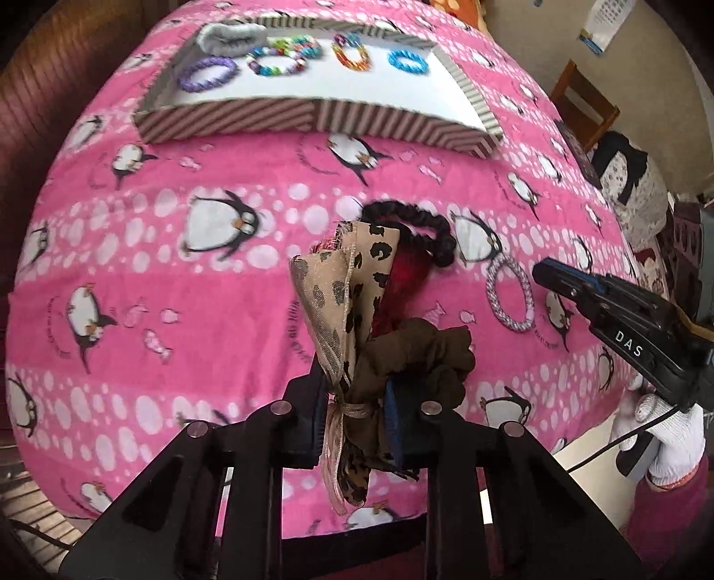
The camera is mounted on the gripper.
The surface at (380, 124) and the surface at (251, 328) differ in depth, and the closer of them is the surface at (251, 328).
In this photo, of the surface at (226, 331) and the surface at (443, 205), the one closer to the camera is the surface at (226, 331).
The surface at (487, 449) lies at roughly 6.2 cm from the camera.
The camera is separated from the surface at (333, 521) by 12.2 cm.
